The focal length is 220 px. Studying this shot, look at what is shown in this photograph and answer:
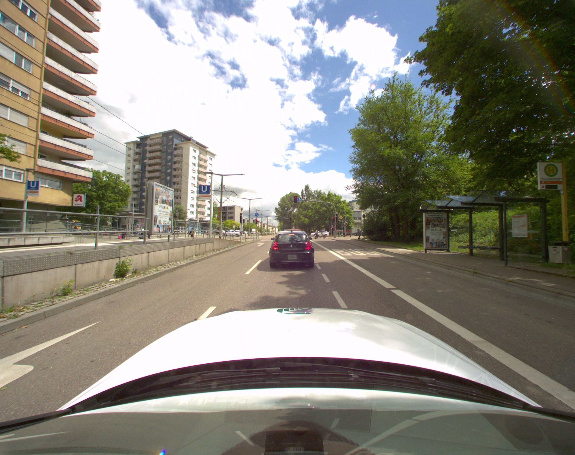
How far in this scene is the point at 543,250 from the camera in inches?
296

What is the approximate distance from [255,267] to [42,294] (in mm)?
5421

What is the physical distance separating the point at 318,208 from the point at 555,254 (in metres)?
59.1

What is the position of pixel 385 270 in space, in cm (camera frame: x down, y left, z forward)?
(152, -328, 748)

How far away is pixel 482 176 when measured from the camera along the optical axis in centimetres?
1117

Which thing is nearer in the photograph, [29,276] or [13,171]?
[29,276]

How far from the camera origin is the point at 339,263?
9.03 metres

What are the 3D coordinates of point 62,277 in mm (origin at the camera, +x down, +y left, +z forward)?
(1068, 4865, 4578)

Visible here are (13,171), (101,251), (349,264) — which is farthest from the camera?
(13,171)

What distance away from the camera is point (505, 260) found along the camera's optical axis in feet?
28.6

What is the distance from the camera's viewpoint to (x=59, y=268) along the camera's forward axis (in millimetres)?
4499

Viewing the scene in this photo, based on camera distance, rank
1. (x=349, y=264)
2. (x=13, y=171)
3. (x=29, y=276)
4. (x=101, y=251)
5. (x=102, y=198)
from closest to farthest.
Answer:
1. (x=29, y=276)
2. (x=101, y=251)
3. (x=349, y=264)
4. (x=13, y=171)
5. (x=102, y=198)

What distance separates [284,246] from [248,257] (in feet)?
13.6

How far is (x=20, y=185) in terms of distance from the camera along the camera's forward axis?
21.2m

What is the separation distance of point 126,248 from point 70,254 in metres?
1.55

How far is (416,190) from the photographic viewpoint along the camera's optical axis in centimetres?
1598

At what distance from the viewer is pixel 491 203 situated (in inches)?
355

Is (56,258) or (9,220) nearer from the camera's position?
(56,258)

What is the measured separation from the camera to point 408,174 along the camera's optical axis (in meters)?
18.2

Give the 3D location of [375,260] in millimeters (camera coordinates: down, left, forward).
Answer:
(1535, -3831, 9779)

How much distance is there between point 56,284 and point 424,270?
32.3ft

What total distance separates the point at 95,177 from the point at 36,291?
39237mm

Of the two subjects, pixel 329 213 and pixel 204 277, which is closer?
pixel 204 277
